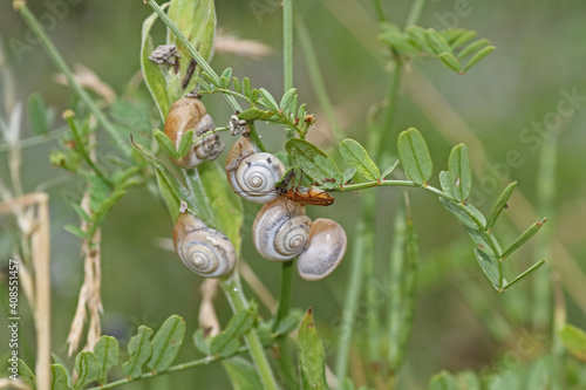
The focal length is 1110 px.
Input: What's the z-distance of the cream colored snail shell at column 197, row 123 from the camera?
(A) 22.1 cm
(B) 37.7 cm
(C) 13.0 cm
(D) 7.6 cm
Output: (A) 22.1 cm
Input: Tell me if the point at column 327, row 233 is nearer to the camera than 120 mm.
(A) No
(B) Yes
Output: (A) No
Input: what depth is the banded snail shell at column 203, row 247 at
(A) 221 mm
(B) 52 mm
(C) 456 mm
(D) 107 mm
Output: (A) 221 mm
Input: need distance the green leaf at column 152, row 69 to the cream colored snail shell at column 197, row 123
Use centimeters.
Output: 1.9 cm
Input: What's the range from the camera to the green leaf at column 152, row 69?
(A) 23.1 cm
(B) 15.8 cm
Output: (A) 23.1 cm
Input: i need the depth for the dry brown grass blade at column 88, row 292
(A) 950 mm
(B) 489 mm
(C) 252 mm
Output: (C) 252 mm
